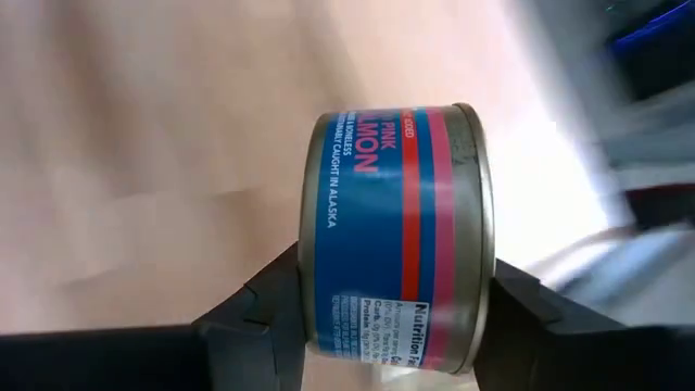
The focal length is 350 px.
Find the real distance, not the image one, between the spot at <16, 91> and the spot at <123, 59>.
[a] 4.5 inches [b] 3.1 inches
b
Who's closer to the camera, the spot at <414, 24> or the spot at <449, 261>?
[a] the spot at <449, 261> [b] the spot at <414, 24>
a
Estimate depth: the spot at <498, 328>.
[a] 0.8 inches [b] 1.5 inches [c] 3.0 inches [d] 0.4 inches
c
